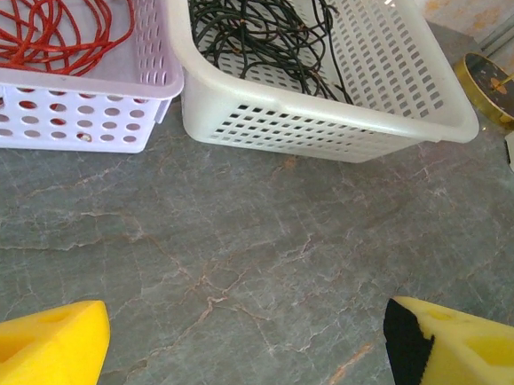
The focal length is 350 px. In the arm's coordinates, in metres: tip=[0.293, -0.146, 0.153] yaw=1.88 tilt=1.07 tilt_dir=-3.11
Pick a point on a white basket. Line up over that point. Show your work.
White basket: pixel (315, 129)
Going straight down, the gripper lands at: (139, 363)
Error right in the picture ≈ 0.092 m
Error up in the picture ≈ 0.154 m
Picture right, in the arm's axes = (cos(yaw), sin(yaw)) = (cos(1.88), sin(1.88)) = (-0.304, 0.953)
Picture up, in the arm's axes = (-sin(yaw), cos(yaw)) = (-0.953, -0.304)
Move = error right · picture right + error up · picture up = 0.092 · (-0.304, 0.953) + 0.154 · (-0.953, -0.304) = (-0.175, 0.041) m
Target = tip + move = (0.293, -0.146) + (-0.175, 0.041) = (0.118, -0.105) m
Distance to move = √((-0.175)² + 0.041²) = 0.180 m
Lined up before the move (within 0.02 m)? 0.180 ≥ 0.02, so no
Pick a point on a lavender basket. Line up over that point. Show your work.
Lavender basket: pixel (49, 121)
Going straight down, the gripper lands at: (139, 363)
Error right in the picture ≈ -0.080 m
Error up in the picture ≈ 0.123 m
Picture right, in the arm's axes = (cos(yaw), sin(yaw)) = (cos(1.88), sin(1.88)) = (-0.304, 0.953)
Picture up, in the arm's axes = (-sin(yaw), cos(yaw)) = (-0.953, -0.304)
Move = error right · picture right + error up · picture up = -0.080 · (-0.304, 0.953) + 0.123 · (-0.953, -0.304) = (-0.093, -0.114) m
Target = tip + move = (0.293, -0.146) + (-0.093, -0.114) = (0.200, -0.260) m
Distance to move = √((-0.093)² + (-0.114)²) = 0.147 m
Lined up before the move (within 0.02 m)? 0.147 ≥ 0.02, so no
